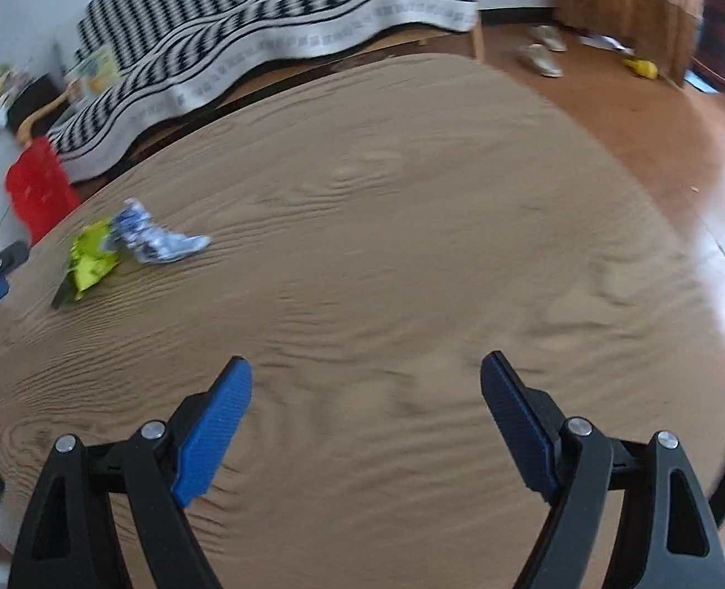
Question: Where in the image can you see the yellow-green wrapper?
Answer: x=89, y=257

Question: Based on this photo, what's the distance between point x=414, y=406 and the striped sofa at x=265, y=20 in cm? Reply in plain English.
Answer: The actual distance between point x=414, y=406 and the striped sofa at x=265, y=20 is close to 95.2 centimetres.

